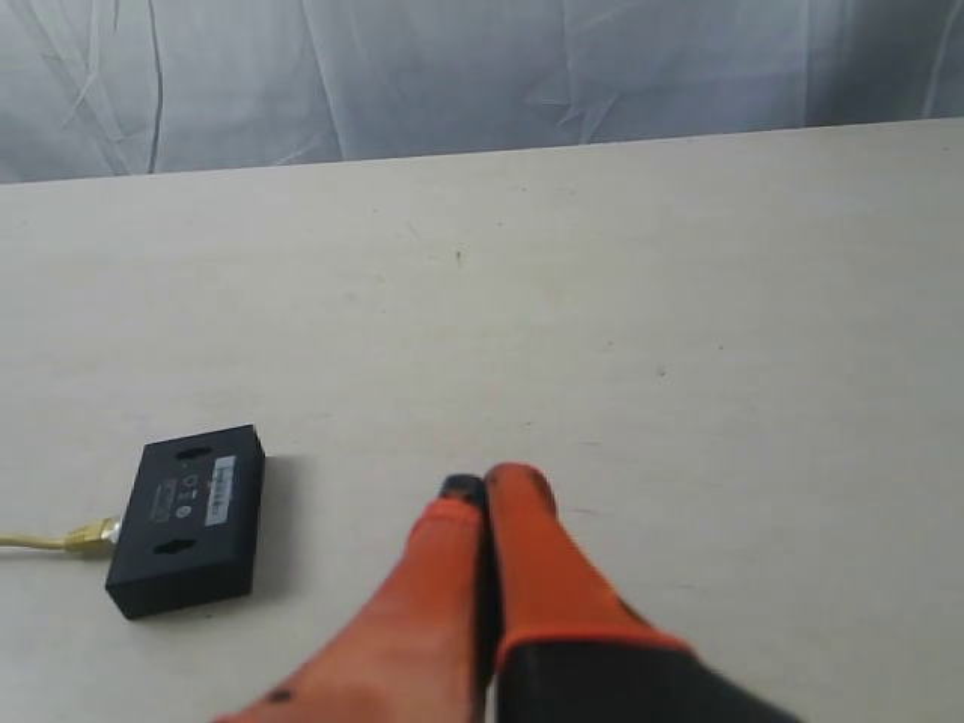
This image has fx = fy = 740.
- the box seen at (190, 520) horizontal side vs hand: left
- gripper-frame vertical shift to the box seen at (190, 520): 5 inches down
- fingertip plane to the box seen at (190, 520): 7 inches
